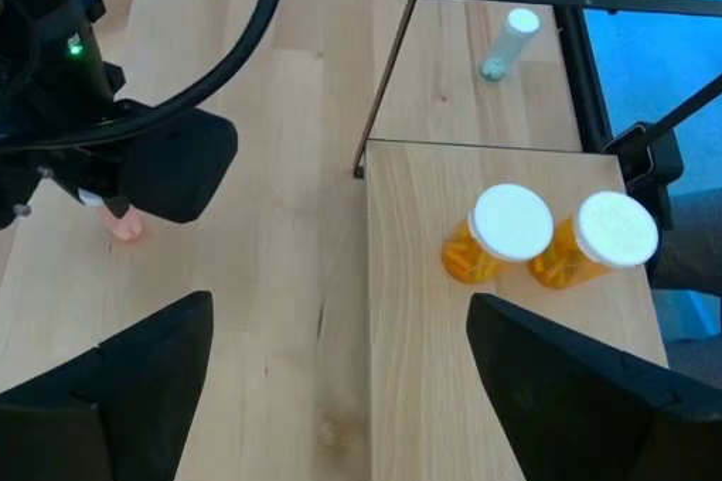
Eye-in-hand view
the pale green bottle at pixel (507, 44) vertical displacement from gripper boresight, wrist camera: Up 8.1 centimetres.
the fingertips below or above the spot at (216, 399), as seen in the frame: Above.
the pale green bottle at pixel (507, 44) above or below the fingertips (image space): Above.
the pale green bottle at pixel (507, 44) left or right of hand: Right.
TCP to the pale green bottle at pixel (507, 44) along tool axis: 32.9 centimetres.
